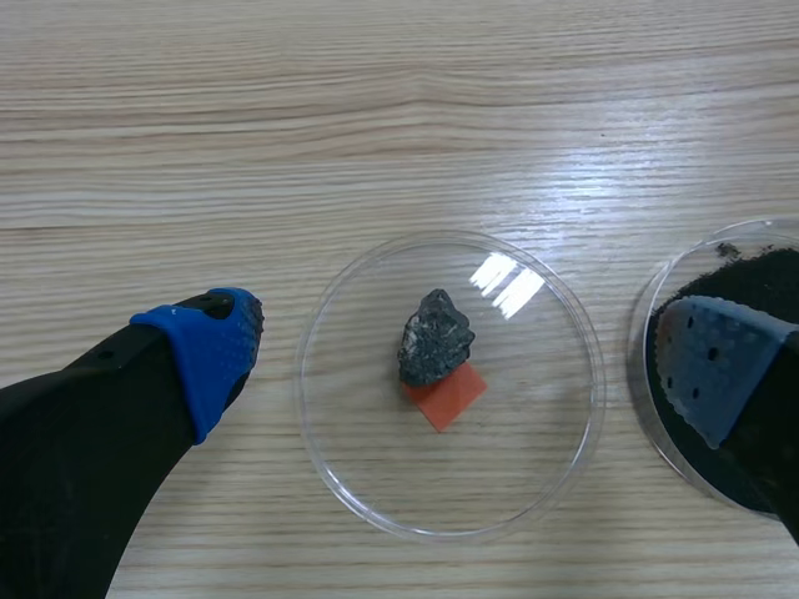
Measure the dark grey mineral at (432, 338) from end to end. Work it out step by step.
Actual size ≈ 2.4 cm
Endpoints: (399, 366), (462, 315)
Size in the image = √((462 − 399)² + (366 − 315)²) = 81 px
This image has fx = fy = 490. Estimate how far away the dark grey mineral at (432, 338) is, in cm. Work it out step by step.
Distance from the camera = focal length × actual size ÷ size in the image = 490 × 2.4 ÷ 81 = 14.5 cm
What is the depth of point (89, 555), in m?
0.067
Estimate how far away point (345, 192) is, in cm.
16.9
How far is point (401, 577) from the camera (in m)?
0.144
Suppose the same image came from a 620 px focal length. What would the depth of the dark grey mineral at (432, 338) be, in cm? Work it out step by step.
Distance from the camera = focal length × actual size ÷ size in the image = 620 × 2.4 ÷ 81 = 18.4 cm
